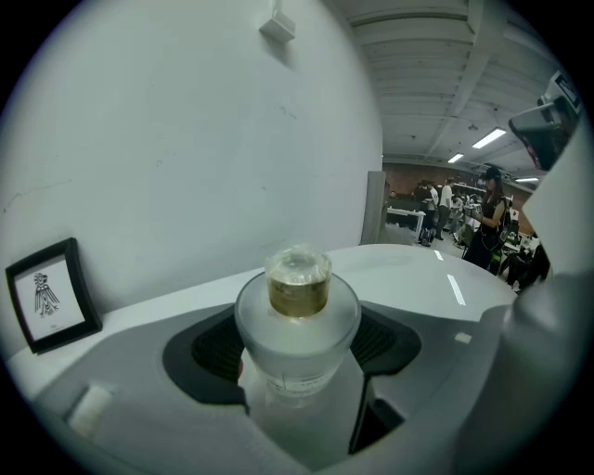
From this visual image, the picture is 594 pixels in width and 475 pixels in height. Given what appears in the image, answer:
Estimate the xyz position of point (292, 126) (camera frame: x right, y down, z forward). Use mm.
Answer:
(-14, -287, 312)

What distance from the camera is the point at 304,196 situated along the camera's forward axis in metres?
0.41

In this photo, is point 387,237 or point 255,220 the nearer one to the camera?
point 255,220

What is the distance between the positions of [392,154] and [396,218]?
11.636 feet

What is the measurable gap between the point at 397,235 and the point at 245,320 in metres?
1.84

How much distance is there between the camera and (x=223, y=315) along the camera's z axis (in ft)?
0.26

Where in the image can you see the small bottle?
[298, 340]

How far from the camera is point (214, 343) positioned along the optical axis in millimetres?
68

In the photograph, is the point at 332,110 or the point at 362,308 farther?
the point at 332,110

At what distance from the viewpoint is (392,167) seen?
4940 millimetres

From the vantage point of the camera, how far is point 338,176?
579 mm

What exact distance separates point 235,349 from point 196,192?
22.1 centimetres

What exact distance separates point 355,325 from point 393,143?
20.844 ft

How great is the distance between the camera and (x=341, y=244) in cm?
77.6

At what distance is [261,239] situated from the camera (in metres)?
0.32

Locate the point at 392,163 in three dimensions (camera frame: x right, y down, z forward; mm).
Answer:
(3983, -3074, 4901)

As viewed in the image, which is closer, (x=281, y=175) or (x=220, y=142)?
(x=220, y=142)

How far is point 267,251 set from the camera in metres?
0.34
